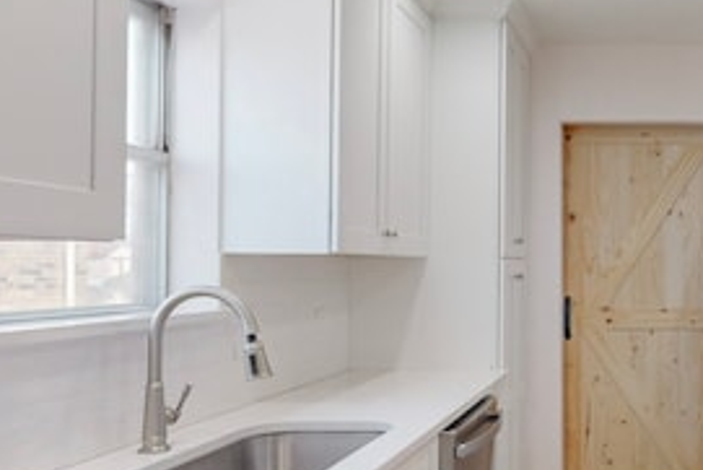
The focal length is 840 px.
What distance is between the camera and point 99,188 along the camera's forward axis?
1.32 m

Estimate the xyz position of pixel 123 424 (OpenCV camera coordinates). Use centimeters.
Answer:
(-50, 42, 191)

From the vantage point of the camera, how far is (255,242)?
243 centimetres

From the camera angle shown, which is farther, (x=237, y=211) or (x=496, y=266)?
(x=496, y=266)

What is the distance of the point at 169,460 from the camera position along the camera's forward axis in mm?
1810

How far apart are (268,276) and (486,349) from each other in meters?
1.09

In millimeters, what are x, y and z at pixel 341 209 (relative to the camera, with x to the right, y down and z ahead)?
(-23, -72, 2452)

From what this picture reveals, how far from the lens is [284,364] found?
2.79m

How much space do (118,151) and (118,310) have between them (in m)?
0.83

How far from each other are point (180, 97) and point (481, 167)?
1.40 metres

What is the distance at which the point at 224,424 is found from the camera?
2.18m

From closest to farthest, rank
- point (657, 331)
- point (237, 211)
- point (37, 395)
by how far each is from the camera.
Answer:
point (37, 395), point (237, 211), point (657, 331)

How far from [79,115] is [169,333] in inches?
36.2

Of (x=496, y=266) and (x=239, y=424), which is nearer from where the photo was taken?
(x=239, y=424)

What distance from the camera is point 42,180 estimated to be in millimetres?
1193

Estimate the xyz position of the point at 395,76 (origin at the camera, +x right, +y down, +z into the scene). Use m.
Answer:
(0.16, -0.56, 3.00)

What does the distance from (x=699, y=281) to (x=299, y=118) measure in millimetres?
2531

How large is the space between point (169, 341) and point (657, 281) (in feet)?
9.20

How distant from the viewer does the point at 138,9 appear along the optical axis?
92.4 inches

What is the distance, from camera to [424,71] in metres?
3.36

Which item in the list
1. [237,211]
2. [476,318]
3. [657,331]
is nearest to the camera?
[237,211]

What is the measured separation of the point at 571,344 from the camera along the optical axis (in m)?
4.13

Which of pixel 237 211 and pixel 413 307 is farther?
pixel 413 307
